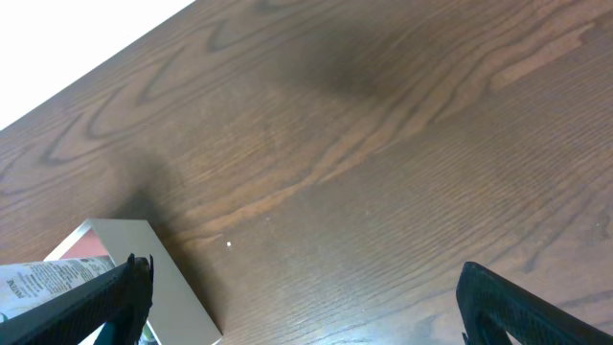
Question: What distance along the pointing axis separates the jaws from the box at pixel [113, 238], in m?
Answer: About 0.216m

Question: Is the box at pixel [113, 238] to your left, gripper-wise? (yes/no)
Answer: Yes

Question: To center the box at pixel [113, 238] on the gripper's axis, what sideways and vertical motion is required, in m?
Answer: 0.219m left; 0.145m down

